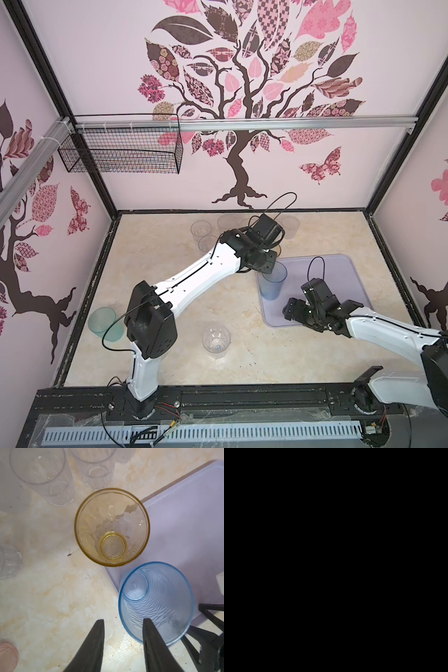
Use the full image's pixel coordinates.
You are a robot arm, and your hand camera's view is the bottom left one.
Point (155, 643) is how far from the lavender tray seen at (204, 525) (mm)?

It comes to 308 mm.

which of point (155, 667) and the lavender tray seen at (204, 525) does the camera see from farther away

The lavender tray seen at (204, 525) lies farther out.

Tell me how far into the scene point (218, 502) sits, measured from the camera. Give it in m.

Depth: 0.281 m.

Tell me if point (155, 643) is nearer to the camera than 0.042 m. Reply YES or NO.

NO

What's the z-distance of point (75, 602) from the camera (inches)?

That's 10.8 in.

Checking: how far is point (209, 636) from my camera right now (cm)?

Approximately 16.7 cm.

